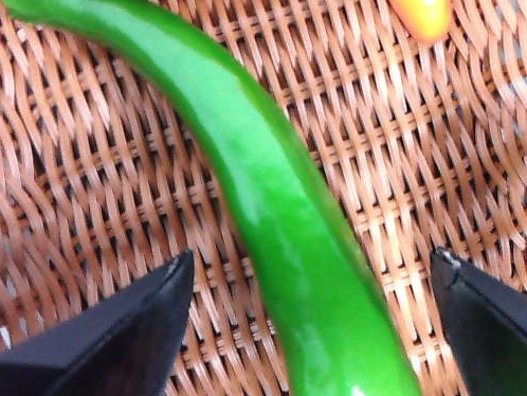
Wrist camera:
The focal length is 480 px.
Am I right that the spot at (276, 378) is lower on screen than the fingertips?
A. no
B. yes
B. yes
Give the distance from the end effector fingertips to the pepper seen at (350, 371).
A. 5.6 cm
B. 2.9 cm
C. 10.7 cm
B. 2.9 cm
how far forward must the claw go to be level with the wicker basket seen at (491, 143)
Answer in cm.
3.1 cm
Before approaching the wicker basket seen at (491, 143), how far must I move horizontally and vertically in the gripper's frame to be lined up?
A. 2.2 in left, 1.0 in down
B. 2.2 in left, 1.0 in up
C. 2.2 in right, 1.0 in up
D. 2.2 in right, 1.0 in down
C. 2.2 in right, 1.0 in up
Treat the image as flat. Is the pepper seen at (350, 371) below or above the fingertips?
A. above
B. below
B. below
